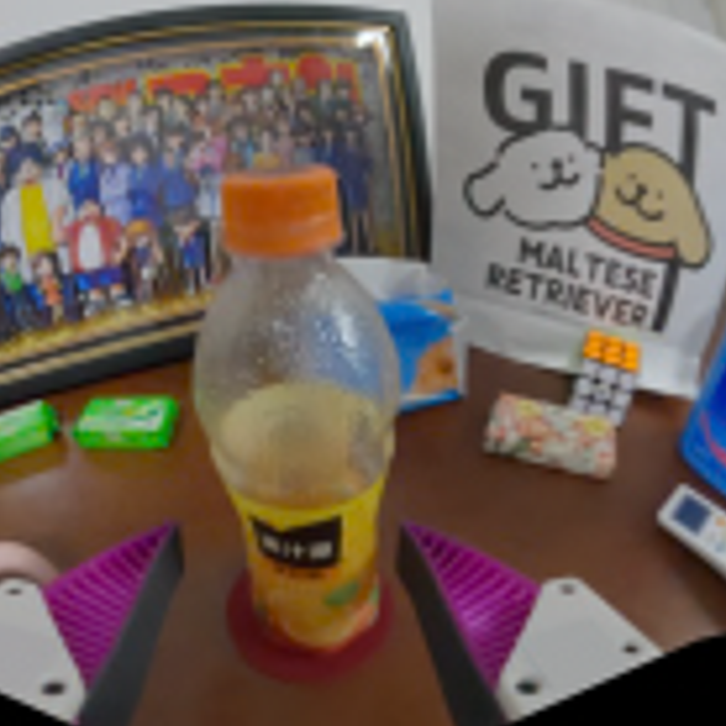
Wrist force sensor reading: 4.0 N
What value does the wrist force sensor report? 4.0 N
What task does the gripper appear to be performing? The gripper appears to be positioned to grasp the bottle or to have just set it down.
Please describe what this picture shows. A partly filled drink bottle with an orange cap stands on a brown table between two purple and black gripper fingers, with a framed group picture, a white bag printed with two cartoon dogs, and several small items around it.
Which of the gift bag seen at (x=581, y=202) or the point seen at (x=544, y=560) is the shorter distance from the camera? point seen at (x=544, y=560)
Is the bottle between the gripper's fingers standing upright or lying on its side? Standing upright
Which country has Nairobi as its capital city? Nairobi is the capital city of Kenya.
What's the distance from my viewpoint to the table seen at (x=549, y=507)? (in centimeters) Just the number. 28.4
